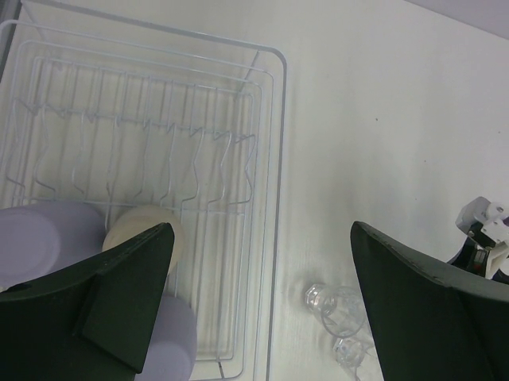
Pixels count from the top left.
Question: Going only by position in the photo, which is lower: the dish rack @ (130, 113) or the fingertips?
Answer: In the photo, the fingertips appear lower than the dish rack @ (130, 113).

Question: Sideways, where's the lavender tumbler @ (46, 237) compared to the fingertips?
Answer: It comes to 6.6 inches left.

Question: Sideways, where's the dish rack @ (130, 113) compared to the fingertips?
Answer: It comes to 7.0 inches left.

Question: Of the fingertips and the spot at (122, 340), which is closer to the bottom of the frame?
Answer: The spot at (122, 340) is nearer the bottom of the frame than the fingertips.

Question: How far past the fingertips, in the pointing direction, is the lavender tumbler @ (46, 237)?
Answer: Approx. 1.7 inches.

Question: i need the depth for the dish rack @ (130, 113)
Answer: The depth is 16.4 inches.

